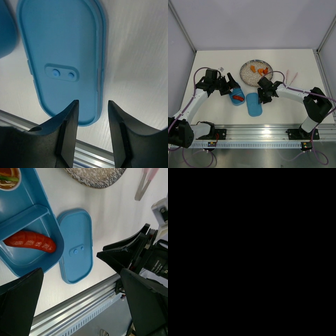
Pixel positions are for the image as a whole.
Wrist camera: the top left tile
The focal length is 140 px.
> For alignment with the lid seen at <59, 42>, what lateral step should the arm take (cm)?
left by 3.8 centimetres
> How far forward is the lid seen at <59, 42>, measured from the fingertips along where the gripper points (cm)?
approx. 5.5 centimetres
